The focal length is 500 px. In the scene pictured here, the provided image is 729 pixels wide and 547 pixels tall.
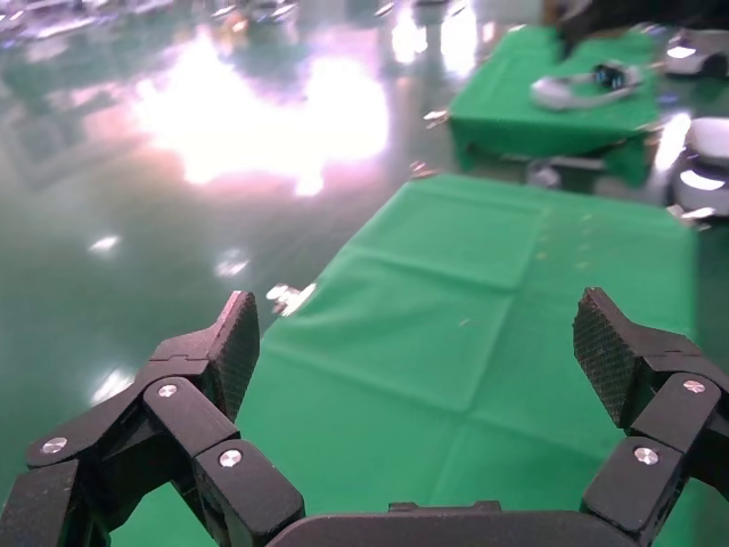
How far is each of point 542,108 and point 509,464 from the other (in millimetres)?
1085

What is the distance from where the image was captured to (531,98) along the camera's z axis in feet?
4.584

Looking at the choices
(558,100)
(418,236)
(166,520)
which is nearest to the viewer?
(166,520)

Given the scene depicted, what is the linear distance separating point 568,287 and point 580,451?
0.929ft

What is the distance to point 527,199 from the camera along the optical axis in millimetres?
964

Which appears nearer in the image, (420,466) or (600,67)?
(420,466)

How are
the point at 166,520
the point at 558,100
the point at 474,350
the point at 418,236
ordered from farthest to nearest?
the point at 558,100 > the point at 418,236 > the point at 474,350 > the point at 166,520

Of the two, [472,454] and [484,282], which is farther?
[484,282]

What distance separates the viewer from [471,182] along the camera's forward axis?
1033 mm

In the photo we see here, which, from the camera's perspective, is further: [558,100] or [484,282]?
[558,100]

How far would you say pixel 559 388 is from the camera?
0.622 m

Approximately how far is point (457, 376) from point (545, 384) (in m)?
0.112

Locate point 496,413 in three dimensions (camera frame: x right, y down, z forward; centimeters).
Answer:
(16.3, 17.3, 60.4)

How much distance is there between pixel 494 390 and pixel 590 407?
117 millimetres

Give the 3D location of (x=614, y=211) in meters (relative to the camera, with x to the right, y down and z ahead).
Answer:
(0.466, -0.116, 0.903)

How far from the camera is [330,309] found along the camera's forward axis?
0.754 metres

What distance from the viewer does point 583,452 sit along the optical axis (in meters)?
0.554

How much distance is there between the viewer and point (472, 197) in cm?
98.4

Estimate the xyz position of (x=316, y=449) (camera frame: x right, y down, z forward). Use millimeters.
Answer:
(-56, 205, 577)

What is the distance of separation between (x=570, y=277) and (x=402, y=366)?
321mm

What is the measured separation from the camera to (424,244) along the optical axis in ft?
2.872

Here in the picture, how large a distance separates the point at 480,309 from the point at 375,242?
238mm

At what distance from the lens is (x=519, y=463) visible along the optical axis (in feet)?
1.816
